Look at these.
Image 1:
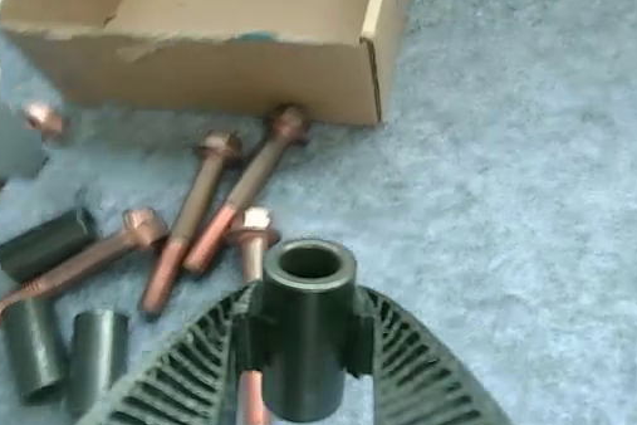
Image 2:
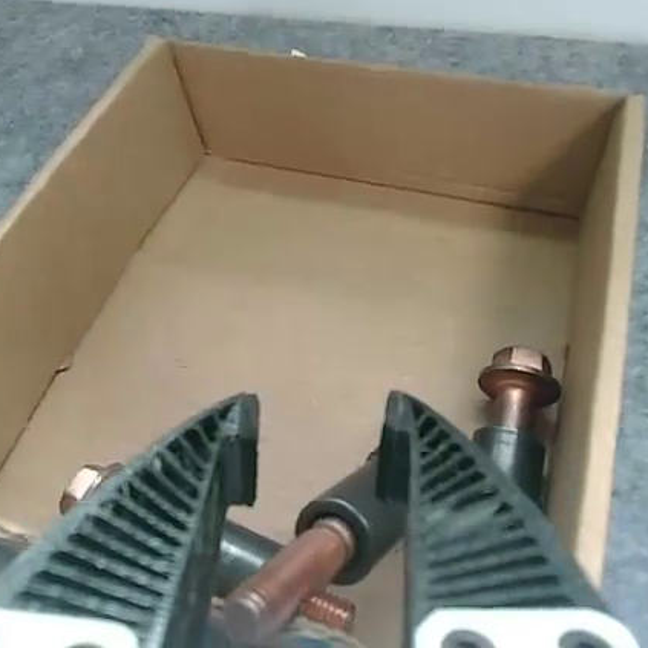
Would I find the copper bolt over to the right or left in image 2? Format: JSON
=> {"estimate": "right"}
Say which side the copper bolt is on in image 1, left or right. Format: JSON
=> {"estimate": "left"}
